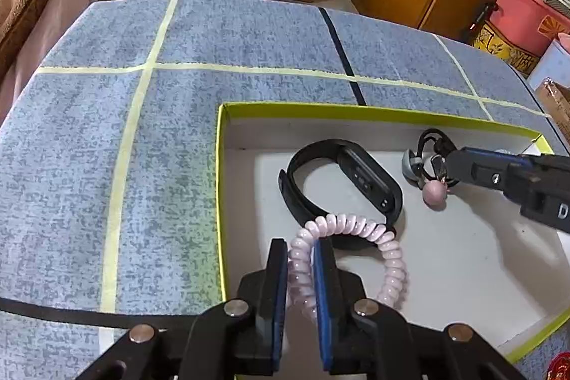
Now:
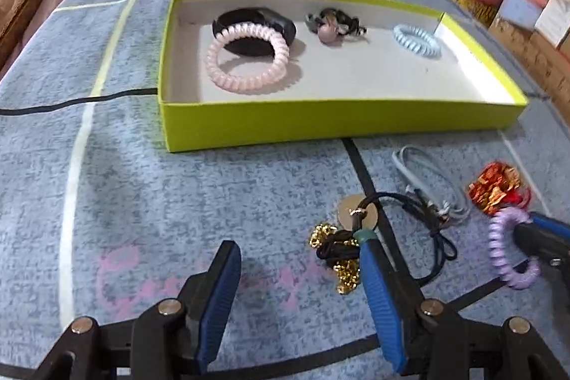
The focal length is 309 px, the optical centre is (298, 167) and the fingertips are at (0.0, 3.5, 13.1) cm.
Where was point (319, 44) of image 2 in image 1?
[422, 207]
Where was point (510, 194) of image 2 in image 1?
out of view
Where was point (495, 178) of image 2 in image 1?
out of view
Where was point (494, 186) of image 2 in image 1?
out of view
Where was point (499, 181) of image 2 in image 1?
out of view
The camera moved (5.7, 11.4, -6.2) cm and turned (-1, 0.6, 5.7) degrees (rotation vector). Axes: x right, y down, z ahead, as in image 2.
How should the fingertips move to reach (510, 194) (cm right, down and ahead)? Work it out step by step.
Same point in image 1: out of view, so can't triangulate
Estimated depth ≈ 17.0 cm
Right of the camera ≈ 14.1 cm
Down from the camera ≈ 1.8 cm
From the fingertips = (right, down, depth) - fingertips = (14.1, 1.8, 17.0) - (0.0, 3.5, 13.1) = (14.1, -1.7, 3.9) cm
Is that point where the fingertips would close? no
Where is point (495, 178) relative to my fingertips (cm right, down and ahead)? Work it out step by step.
Same point in image 1: out of view, so can't triangulate
Estimated depth ≈ 17.3 cm
Right of the camera ≈ 12.9 cm
Down from the camera ≈ 0.7 cm
From the fingertips = (right, down, depth) - fingertips = (12.9, 0.7, 17.3) - (0.0, 3.5, 13.1) = (12.9, -2.8, 4.2) cm
Is that point where the fingertips would close? no
